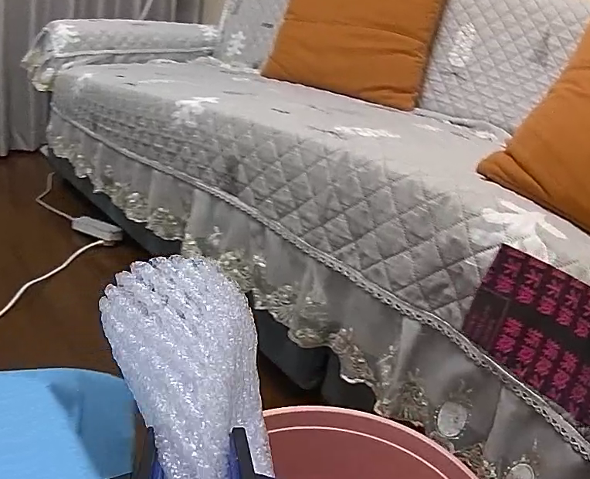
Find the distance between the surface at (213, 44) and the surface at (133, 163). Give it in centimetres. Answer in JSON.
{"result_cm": 100.5}
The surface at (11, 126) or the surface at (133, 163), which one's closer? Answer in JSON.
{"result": "surface at (133, 163)"}
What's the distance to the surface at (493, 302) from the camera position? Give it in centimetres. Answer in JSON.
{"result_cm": 19.9}
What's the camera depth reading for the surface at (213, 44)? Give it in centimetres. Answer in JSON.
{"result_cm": 175.8}
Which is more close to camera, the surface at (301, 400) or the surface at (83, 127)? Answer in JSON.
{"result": "surface at (301, 400)"}
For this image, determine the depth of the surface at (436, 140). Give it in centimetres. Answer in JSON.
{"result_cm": 76.5}
